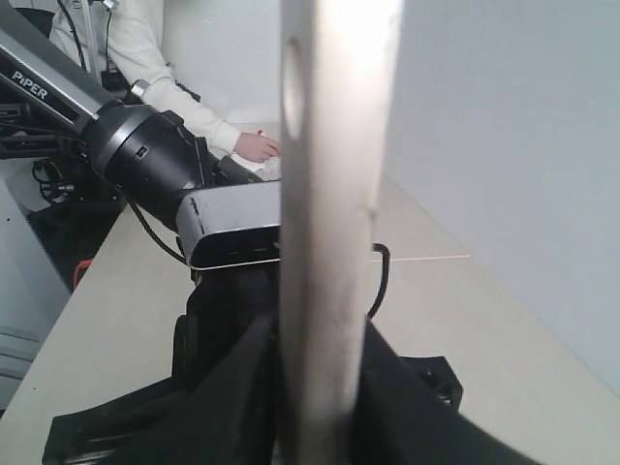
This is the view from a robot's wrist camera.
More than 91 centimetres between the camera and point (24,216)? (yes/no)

Yes

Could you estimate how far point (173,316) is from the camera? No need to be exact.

70 centimetres

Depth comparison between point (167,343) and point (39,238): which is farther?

Point (39,238)

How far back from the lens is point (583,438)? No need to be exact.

50 centimetres

